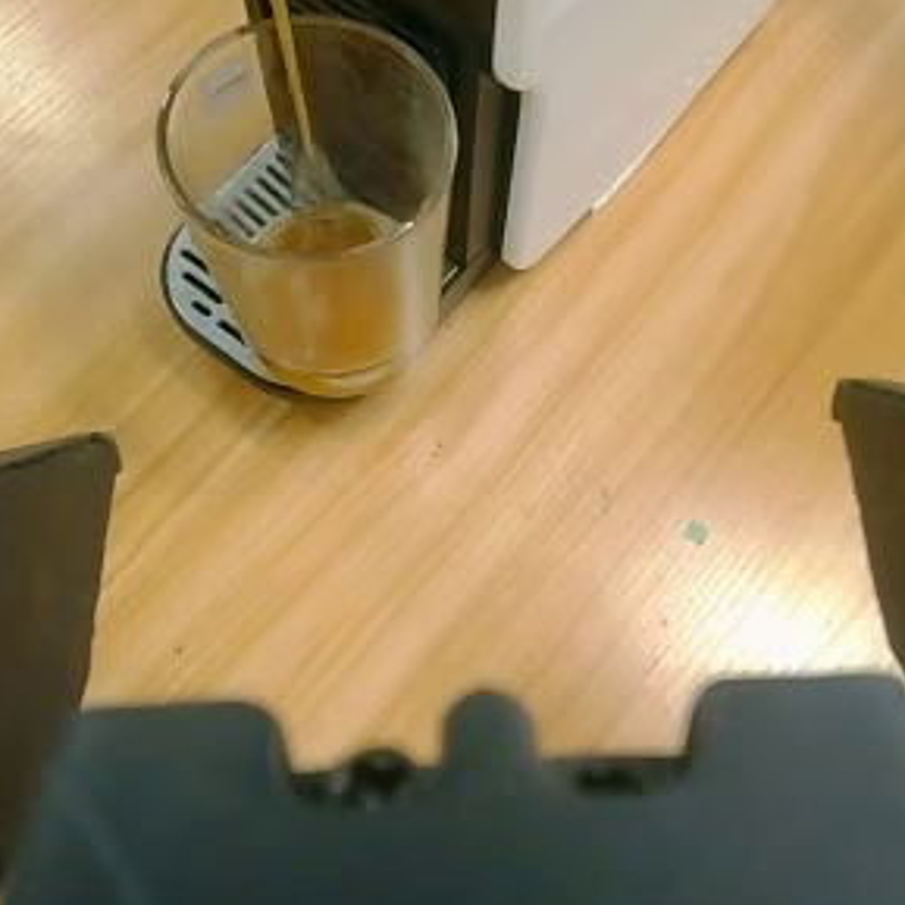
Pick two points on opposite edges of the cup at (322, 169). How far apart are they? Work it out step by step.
Real size ≈ 10.5 cm
Edges: (250, 25), (416, 356)
Apparent size = √((416 − 250)² + (356 − 25)²) = 370 px
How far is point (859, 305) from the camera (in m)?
0.34
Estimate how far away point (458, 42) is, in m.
0.23
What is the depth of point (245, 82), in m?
0.25
